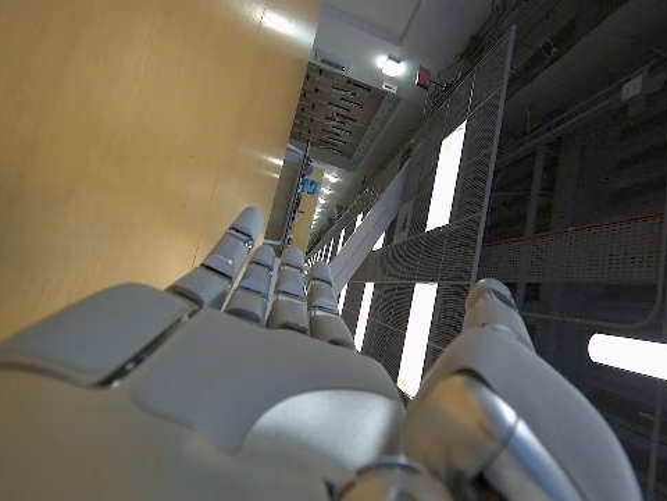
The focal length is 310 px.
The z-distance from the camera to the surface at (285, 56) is eighty-two centimetres.
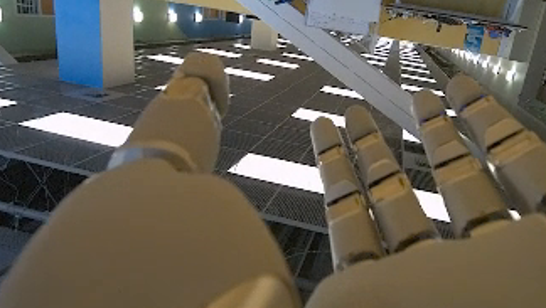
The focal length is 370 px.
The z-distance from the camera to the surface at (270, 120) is six hundred forty-three centimetres.
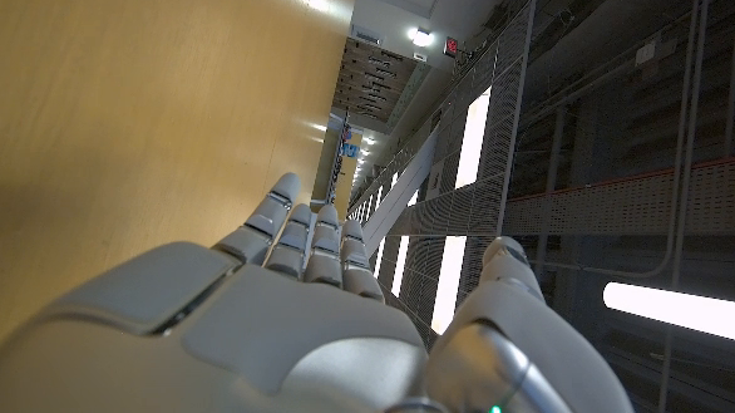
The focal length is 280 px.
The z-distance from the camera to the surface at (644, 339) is two hundred fifty-six centimetres.
